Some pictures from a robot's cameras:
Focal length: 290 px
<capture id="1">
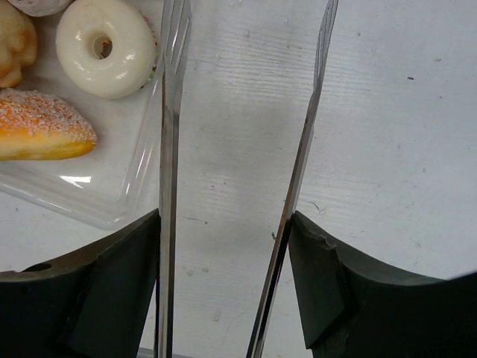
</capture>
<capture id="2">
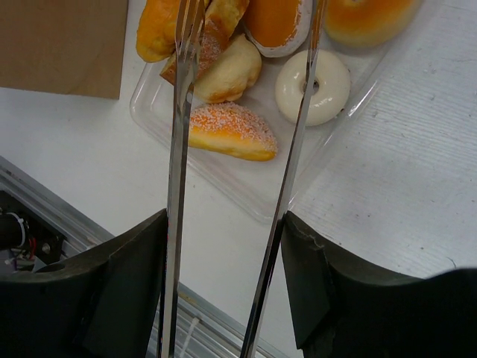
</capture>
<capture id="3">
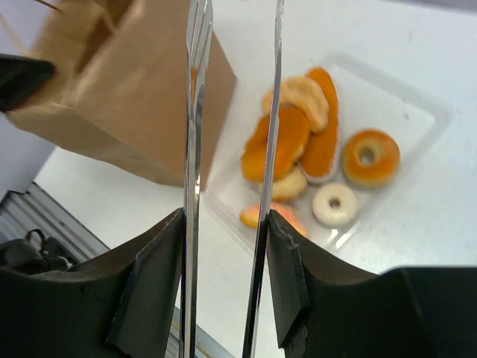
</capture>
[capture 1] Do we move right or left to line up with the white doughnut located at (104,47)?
Left.
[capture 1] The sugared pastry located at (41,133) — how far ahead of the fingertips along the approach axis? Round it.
Around 0.07 meters.
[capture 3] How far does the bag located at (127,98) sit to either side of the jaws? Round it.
Left by 0.13 meters.
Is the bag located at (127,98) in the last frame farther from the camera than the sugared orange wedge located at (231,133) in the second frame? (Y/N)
Y.
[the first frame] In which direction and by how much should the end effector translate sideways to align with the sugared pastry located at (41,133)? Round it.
Left by 0.13 meters.
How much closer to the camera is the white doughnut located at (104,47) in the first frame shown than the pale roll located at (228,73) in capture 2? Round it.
0.05 meters.
